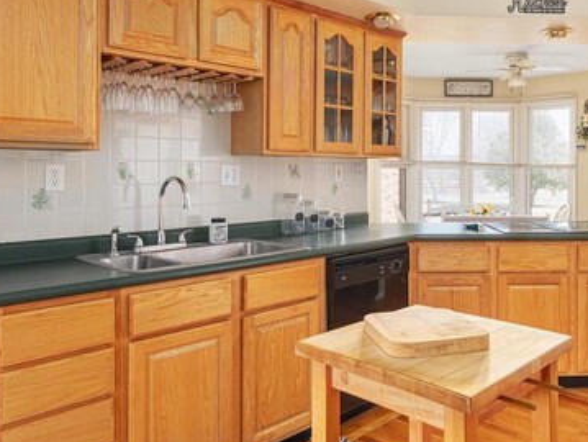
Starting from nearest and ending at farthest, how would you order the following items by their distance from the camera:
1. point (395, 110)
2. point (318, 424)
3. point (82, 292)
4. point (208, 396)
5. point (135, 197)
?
point (318, 424), point (82, 292), point (208, 396), point (135, 197), point (395, 110)

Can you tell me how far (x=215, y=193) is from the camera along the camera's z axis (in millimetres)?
2960

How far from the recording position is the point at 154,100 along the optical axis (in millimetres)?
2544

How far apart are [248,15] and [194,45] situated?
13.9 inches

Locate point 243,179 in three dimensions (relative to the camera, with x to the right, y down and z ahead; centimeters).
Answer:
(-27, -24, 307)

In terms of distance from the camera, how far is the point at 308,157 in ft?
10.8

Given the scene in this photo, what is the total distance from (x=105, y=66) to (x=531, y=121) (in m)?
5.18

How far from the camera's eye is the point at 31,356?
6.02 ft

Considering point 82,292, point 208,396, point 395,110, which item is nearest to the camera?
point 82,292

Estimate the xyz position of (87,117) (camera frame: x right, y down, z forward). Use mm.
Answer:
(-772, -405, 2196)

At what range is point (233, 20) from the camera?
2572 millimetres

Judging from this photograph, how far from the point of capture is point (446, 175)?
642 centimetres

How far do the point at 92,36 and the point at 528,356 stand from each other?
1893mm

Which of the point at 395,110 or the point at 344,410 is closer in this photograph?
the point at 344,410

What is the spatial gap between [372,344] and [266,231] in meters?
1.78

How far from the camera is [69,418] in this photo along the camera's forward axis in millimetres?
1931

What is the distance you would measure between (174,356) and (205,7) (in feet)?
4.88

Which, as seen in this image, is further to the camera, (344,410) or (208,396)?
(344,410)

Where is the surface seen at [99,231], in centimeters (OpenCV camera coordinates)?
(-84, 4, 257)

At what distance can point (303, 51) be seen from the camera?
9.49 feet

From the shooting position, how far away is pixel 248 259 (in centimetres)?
233

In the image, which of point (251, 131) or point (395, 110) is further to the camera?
point (395, 110)

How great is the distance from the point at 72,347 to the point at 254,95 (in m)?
1.46
